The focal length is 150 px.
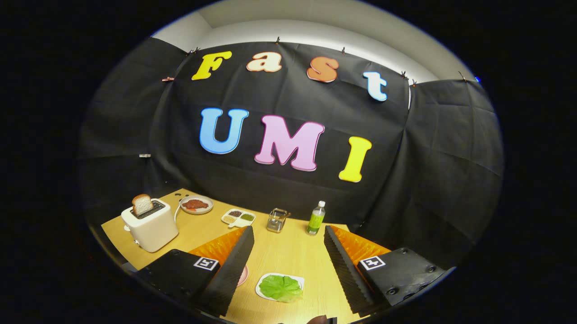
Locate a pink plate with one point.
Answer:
[243,275]

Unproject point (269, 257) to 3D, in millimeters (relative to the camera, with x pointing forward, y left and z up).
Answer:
(466, 90, -398)

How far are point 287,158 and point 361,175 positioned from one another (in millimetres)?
483

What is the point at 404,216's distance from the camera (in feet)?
2.29

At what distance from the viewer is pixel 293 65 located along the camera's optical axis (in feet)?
2.46

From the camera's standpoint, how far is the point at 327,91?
781 mm

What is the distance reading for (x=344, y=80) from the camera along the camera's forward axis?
30.15 inches

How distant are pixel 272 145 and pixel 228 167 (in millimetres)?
316

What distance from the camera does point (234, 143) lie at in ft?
2.73

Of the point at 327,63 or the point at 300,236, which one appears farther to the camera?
the point at 327,63

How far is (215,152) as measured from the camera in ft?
2.76

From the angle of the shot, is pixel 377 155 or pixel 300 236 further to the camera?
pixel 377 155

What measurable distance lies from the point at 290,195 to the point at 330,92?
777 millimetres

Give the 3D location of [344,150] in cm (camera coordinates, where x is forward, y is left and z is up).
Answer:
(84.0, -30.9, 11.6)

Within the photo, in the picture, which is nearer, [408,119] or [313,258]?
[313,258]

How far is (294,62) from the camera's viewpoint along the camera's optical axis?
745 mm

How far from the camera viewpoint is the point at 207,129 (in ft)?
2.68

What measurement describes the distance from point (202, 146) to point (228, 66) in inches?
27.39
